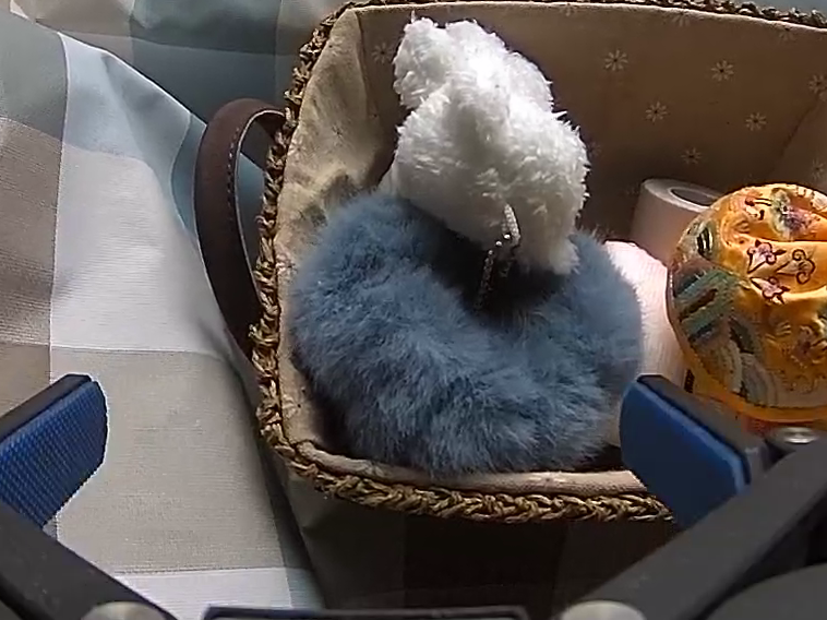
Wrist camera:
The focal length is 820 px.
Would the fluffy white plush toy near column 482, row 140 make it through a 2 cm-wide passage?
No
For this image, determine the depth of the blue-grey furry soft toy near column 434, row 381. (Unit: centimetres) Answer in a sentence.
It's 20.1 cm away.
